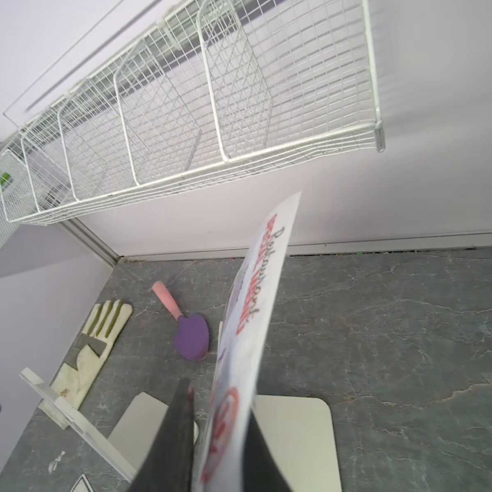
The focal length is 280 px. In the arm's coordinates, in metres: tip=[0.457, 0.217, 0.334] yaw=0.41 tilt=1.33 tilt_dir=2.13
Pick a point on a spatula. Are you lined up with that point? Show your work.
Spatula: pixel (191, 340)
Going straight down, the gripper lands: below the picture
Error right in the picture ≈ -0.211 m
Error up in the picture ≈ 0.218 m
Picture right, in the arm's axes = (cos(yaw), sin(yaw)) = (cos(0.41), sin(0.41)) = (0.917, 0.399)
Picture up, in the arm's axes = (-sin(yaw), cos(yaw)) = (-0.399, 0.917)
Move = error right · picture right + error up · picture up = -0.211 · (0.917, 0.399) + 0.218 · (-0.399, 0.917) = (-0.280, 0.116) m
Target = tip + move = (0.457, 0.217) + (-0.280, 0.116) = (0.177, 0.333) m
Distance to move = √((-0.280)² + 0.116²) = 0.303 m
Lined up (within 0.02 m)? 0.303 ≥ 0.02, so no
